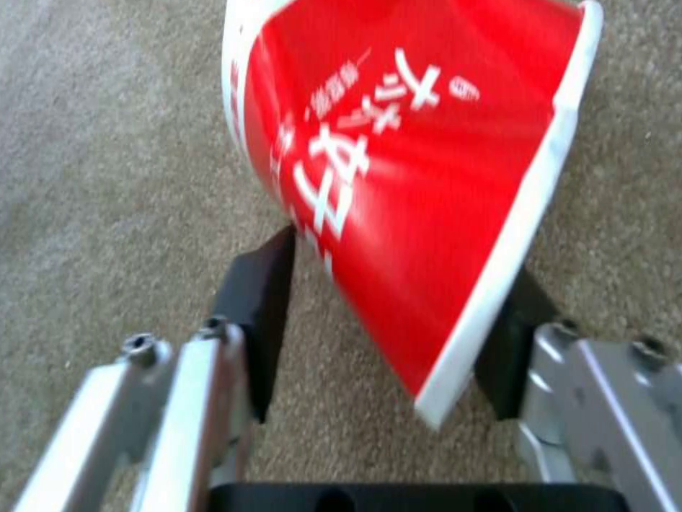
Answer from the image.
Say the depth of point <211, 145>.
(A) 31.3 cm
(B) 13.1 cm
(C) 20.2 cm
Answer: C
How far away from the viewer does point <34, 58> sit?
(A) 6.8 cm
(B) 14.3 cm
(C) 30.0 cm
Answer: C
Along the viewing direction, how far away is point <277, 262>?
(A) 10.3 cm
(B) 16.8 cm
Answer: A
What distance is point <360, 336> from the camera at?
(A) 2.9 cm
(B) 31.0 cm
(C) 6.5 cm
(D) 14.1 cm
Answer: D
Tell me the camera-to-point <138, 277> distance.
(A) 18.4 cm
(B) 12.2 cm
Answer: A
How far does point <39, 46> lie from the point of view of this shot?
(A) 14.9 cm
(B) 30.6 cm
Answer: B
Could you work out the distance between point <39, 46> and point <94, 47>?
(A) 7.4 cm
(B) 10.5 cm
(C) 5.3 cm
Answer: A
